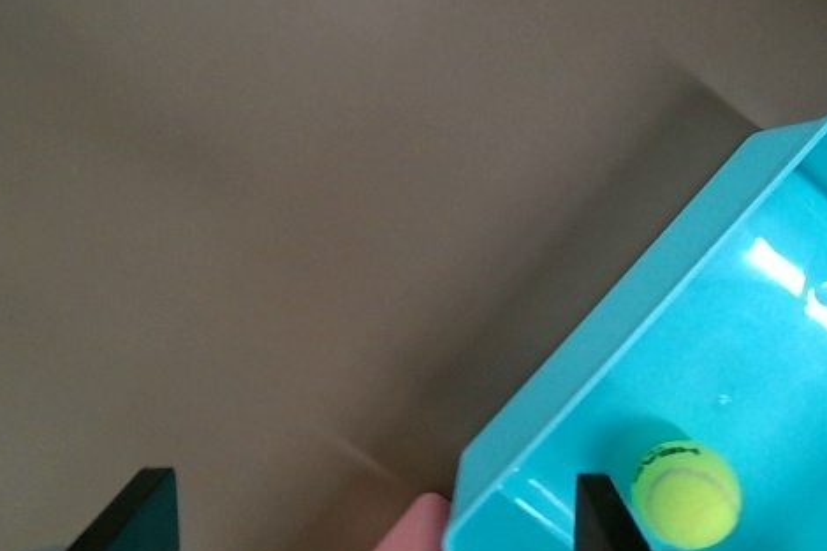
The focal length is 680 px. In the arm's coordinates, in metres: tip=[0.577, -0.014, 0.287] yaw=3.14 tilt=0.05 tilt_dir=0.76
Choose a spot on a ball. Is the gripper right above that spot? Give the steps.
Ball: at (687, 495)
Going straight down, the gripper lands at: (420, 266)
Error right in the picture ≈ 0.160 m
Error up in the picture ≈ -0.131 m
Picture right, in the arm's axes = (cos(yaw), sin(yaw)) = (cos(3.14), sin(3.14)) = (-1.000, 0.002)
Picture up, in the arm's axes = (-sin(yaw), cos(yaw)) = (-0.002, -1.000)
Move = error right × picture right + error up × picture up = 0.160 × (-1.000, 0.002) + (-0.131) × (-0.002, -1.000) = (-0.160, 0.131) m
Goal = tip + move = (0.577, -0.014) + (-0.160, 0.131) = (0.417, 0.117) m
Length of the move = √((-0.160)² + 0.131²) = 0.207 m
Lined up (within 0.02 m)? 0.207 ≥ 0.02, so no
